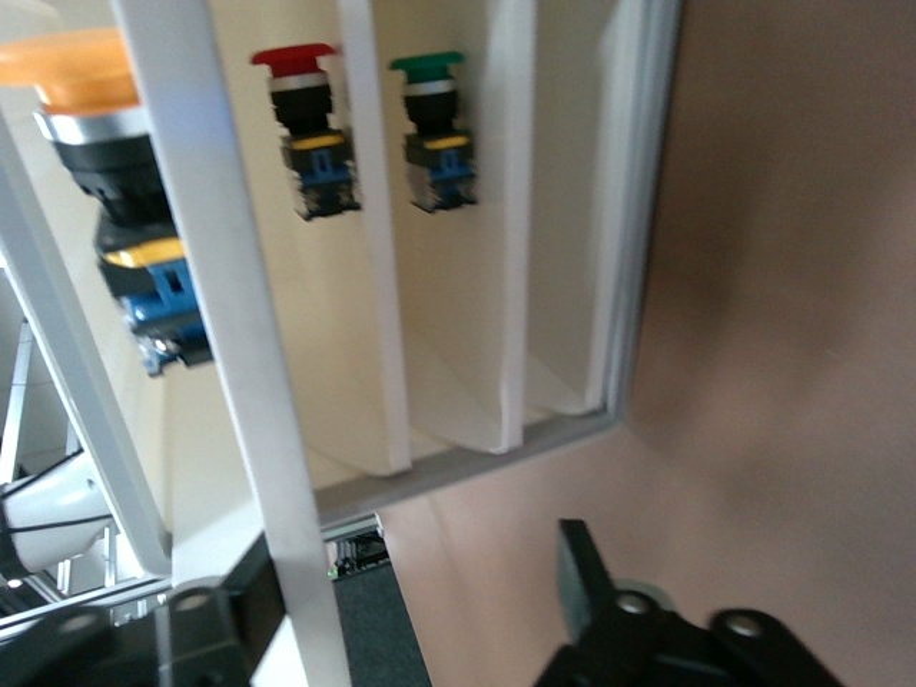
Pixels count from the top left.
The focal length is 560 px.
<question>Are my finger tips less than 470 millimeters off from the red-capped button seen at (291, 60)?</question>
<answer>Yes.</answer>
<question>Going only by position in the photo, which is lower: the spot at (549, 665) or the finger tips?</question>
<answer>The spot at (549, 665).</answer>
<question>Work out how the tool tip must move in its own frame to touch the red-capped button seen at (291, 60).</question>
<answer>Left 68 millimeters, up 185 millimeters, forward 103 millimeters.</answer>
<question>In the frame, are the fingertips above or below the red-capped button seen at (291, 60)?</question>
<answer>Below.</answer>
